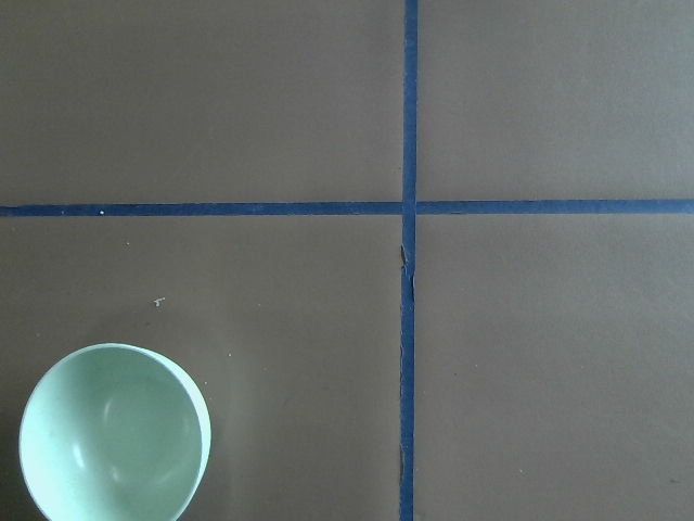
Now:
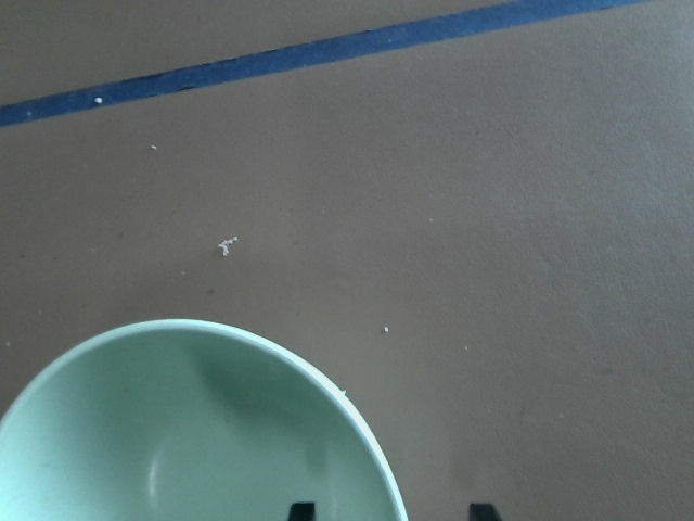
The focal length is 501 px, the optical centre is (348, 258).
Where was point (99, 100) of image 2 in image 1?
[102, 212]
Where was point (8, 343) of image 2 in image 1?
[37, 334]
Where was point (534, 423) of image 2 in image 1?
[290, 408]
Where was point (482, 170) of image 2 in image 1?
[286, 284]
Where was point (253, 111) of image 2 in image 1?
[181, 233]
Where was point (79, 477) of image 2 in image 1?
[71, 406]
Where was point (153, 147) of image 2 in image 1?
[127, 243]
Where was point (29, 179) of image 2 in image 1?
[59, 248]
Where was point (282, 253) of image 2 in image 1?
[185, 309]
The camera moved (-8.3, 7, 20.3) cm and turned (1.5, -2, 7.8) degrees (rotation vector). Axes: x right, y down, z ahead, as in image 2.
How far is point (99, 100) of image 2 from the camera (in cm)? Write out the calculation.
Match in image 1: (102, 212)
Lens distortion: small
Without the rotation = (102, 212) rotated by (-1.5, 2, -7.8) degrees = (121, 258)
Shift in y = 258 - 100 = 158 px
Pixels from centre = 258 - 258 = 0 px
Depth = (focal length · move down - pixels from centre · move ahead) / shift = (501 · 7 - 0 · 20.3) / 158 = (3507 - 0) / 158 = 3507 / 158 = 22.2 cm
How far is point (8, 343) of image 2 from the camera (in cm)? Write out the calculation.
Match in image 1: (37, 334)
Lens distortion: small
Without the rotation = (37, 334) rotated by (-1.5, 2, -7.8) degrees = (73, 386)
Shift in x = 73 - 8 = 65 px
Pixels from centre = 73 - 348 = -275 px
Depth = (focal length · move right - pixels from centre · move ahead) / shift = (501 · (-8.3) - (-275) · 20.3) / 65 = (-4158.3 - (-5582.5)) / 65 = 1424.2 / 65 = 21.9 cm
